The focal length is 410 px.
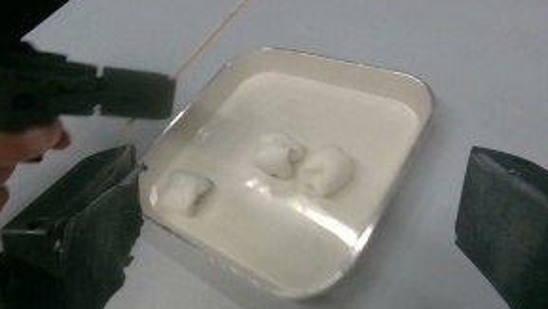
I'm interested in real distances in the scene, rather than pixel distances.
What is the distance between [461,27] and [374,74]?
0.082 metres

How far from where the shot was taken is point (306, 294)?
0.184 metres

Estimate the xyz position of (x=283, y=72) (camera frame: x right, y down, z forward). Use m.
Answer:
(0.006, -0.059, 0.300)

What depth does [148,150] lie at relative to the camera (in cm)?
26.4

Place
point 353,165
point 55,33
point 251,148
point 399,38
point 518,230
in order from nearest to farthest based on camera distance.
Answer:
point 518,230, point 353,165, point 251,148, point 399,38, point 55,33

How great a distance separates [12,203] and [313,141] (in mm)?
225

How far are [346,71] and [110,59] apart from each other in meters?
0.238

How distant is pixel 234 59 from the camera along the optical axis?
301mm

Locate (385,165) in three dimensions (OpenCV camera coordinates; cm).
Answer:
(6.1, 0.6, 22.9)

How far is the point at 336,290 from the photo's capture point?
0.196m

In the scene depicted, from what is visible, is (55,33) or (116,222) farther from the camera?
(55,33)

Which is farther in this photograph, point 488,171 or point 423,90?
point 423,90

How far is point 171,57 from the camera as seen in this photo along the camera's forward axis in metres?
0.362

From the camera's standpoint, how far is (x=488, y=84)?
0.816 feet

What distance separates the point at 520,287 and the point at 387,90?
18.9 cm

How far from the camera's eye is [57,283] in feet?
0.207

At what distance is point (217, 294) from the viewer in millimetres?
209

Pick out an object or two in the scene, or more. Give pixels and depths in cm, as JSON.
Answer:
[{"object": "tray", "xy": [385, 196], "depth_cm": 20.0}]
